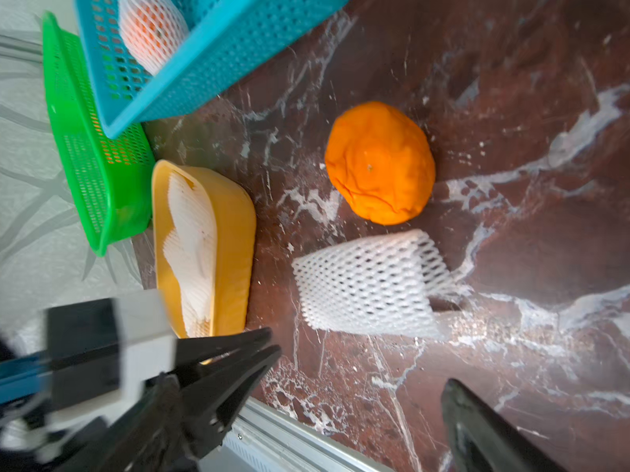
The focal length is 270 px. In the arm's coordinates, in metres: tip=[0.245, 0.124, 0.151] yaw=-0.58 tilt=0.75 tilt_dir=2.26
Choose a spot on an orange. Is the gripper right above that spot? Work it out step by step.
Orange: pixel (378, 156)
Going straight down, the gripper lands at: (417, 289)
Error right in the picture ~ -0.030 m
Error up in the picture ~ 0.076 m
Picture right, in the arm's axes = (cos(yaw), sin(yaw)) = (cos(-0.58), sin(-0.58)) = (0.836, -0.548)
Picture up, in the arm's axes = (-sin(yaw), cos(yaw)) = (0.548, 0.836)
Move = error right * picture right + error up * picture up = -0.030 * (0.836, -0.548) + 0.076 * (0.548, 0.836) = (0.017, 0.080) m
Target = tip + move = (0.245, 0.124) + (0.017, 0.080) = (0.262, 0.204) m
Length of the move = sqrt(0.017**2 + 0.080**2) = 0.082 m
Lined up (within 0.02 m)? 0.082 >= 0.02, so no
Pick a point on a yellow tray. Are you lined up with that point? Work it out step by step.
Yellow tray: pixel (231, 200)
Going straight down, the gripper lands at: (417, 289)
Error right in the picture ~ -0.207 m
Error up in the picture ~ 0.034 m
Picture right, in the arm's axes = (cos(yaw), sin(yaw)) = (cos(-0.58), sin(-0.58)) = (0.836, -0.548)
Picture up, in the arm's axes = (-sin(yaw), cos(yaw)) = (0.548, 0.836)
Move = error right * picture right + error up * picture up = -0.207 * (0.836, -0.548) + 0.034 * (0.548, 0.836) = (-0.154, 0.142) m
Target = tip + move = (0.245, 0.124) + (-0.154, 0.142) = (0.091, 0.266) m
Length of the move = sqrt((-0.154)**2 + 0.142**2) = 0.209 m
Lined up (within 0.02 m)? 0.209 >= 0.02, so no
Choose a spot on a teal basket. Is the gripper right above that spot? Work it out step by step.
Teal basket: pixel (147, 102)
Going straight down, the gripper lands at: (417, 289)
Error right in the picture ~ -0.222 m
Error up in the picture ~ 0.120 m
Picture right, in the arm's axes = (cos(yaw), sin(yaw)) = (cos(-0.58), sin(-0.58)) = (0.836, -0.548)
Picture up, in the arm's axes = (-sin(yaw), cos(yaw)) = (0.548, 0.836)
Move = error right * picture right + error up * picture up = -0.222 * (0.836, -0.548) + 0.120 * (0.548, 0.836) = (-0.120, 0.222) m
Target = tip + move = (0.245, 0.124) + (-0.120, 0.222) = (0.125, 0.346) m
Length of the move = sqrt((-0.120)**2 + 0.222**2) = 0.252 m
Lined up (within 0.02 m)? 0.252 >= 0.02, so no
